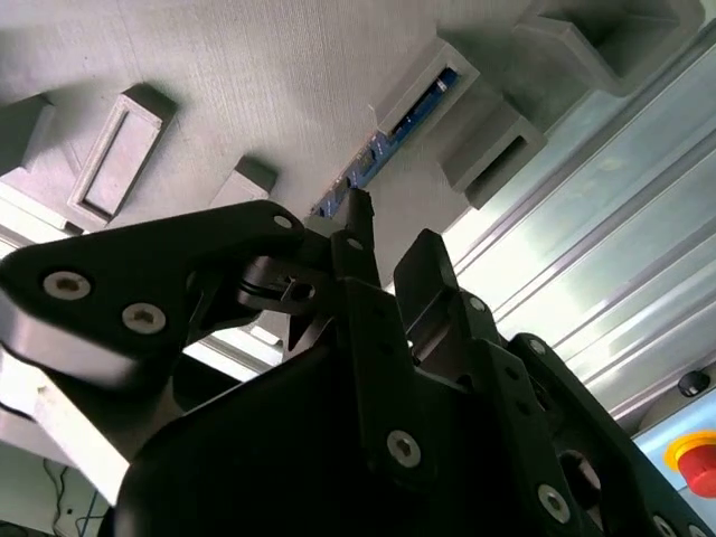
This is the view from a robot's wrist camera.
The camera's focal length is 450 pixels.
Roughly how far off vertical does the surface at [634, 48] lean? 2 deg
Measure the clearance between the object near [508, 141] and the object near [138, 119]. 11 cm
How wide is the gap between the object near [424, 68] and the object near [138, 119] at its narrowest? 7 cm
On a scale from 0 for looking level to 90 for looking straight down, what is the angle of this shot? 54 deg
